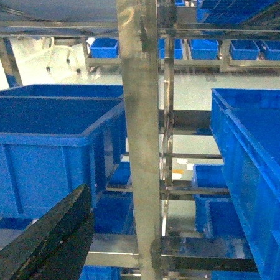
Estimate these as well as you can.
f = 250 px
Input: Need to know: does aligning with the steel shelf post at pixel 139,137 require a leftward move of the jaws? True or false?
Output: True
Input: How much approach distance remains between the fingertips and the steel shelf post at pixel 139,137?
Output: Roughly 179 millimetres
